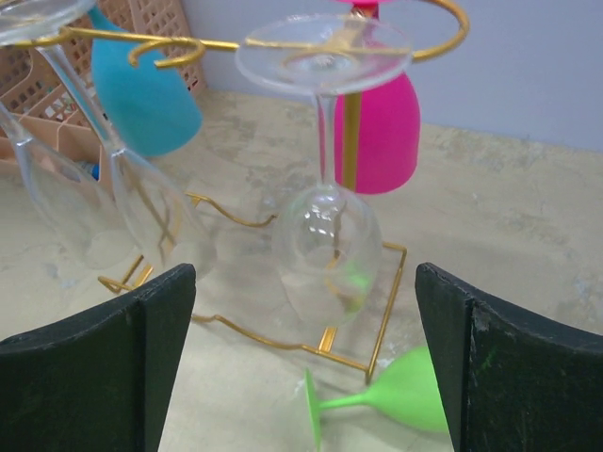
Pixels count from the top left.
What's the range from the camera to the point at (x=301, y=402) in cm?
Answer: About 38.9 centimeters
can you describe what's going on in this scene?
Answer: a gold wire rack stands on a pale surface with clear, blue and pink stemmed glasses hanging upside down from it. a green one lies on its side near the front, and two dark gripper fingers reach in from the bottom corners. there's a peach-coloured crate with holes in the back left.
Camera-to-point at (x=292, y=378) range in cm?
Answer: About 40.4 centimeters
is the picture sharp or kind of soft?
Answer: it's a bit soft and grainy, but the main things are still easy to make out.
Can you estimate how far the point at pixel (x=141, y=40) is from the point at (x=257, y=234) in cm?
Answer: About 34.1 centimeters
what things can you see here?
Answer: a gold wire rack, clear, blue, pink and green stemmed glasses, a peach-coloured crate and two dark gripper fingers.
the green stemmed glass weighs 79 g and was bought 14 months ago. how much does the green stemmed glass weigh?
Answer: it weighs 79 g.
